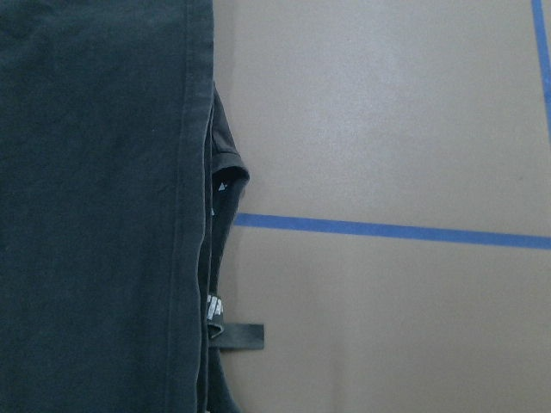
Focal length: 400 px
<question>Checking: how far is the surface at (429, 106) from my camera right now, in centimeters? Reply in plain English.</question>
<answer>From where the picture was taken, the surface at (429, 106) is about 33.0cm away.</answer>
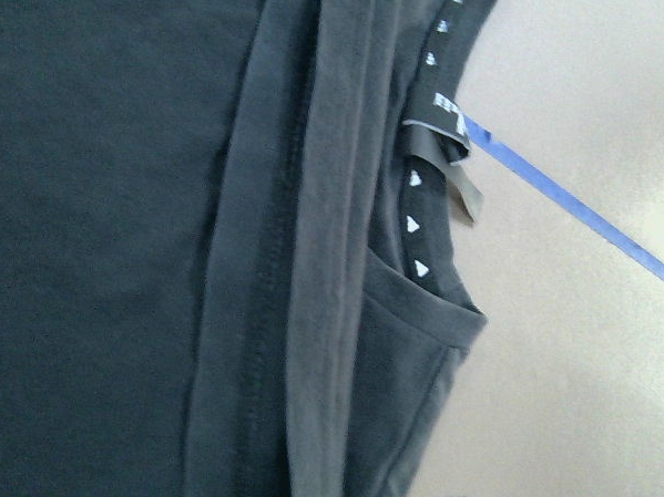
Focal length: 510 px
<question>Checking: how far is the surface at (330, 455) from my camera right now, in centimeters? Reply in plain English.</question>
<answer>From where the picture was taken, the surface at (330, 455) is about 17.4cm away.</answer>
